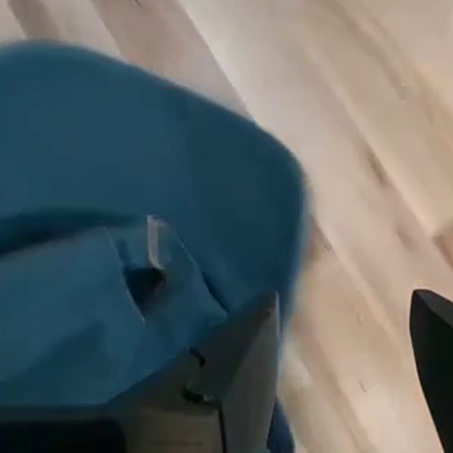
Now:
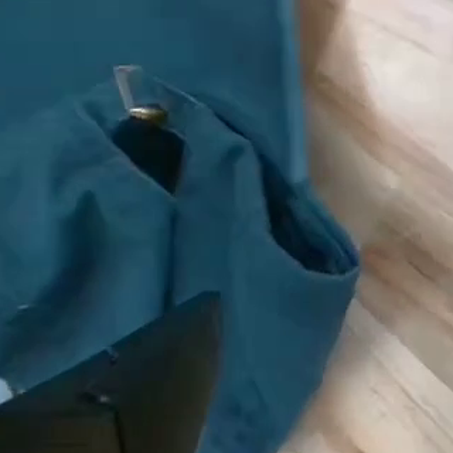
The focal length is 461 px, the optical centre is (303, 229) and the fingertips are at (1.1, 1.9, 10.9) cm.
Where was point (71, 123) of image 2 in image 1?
[106, 256]
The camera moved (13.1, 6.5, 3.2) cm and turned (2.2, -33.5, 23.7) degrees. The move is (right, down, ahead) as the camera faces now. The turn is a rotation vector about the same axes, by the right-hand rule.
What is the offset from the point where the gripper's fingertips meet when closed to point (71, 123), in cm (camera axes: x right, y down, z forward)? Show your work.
In image 1: (106, 256)
Lens distortion: small
Corrected for the turn = (106, 256) rotated by (-2.2, 33.5, -23.7) degrees = (409, 290)
Parallax in x = 409 - 71 = 338 px
Pixels from centre = 409 - 303 = 106 px
Depth = (focal length * move right - pixels from centre * move ahead) / parallax = (461 * 13.1 - 106 * 3.2) / 338 = (6039.1 - 339.2) / 338 = 5699.9 / 338 = 16.9 cm
Right of the camera = (x - centre x) * depth / focal length = (71 - 303) * 16.9 / 461 = -8.5 cm
Down from the camera = (y - centre y) * depth / focal length = (123 - 229) * 16.9 / 461 = -3.9 cm
Offset = (right, down, depth) - fingertips = (-8.5, -3.9, 16.9) - (1.1, 1.9, 10.9) = (-9.6, -5.8, 6.0) cm
If I closed now, would that point be between the fingertips? no
